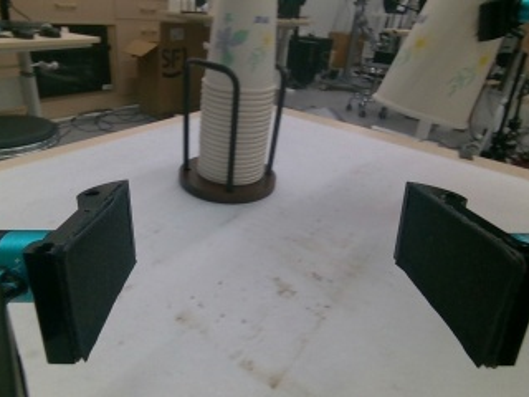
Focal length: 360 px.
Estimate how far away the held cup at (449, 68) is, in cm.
24.1
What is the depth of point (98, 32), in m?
2.463
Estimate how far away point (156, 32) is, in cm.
269.3
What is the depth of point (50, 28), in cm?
146.4
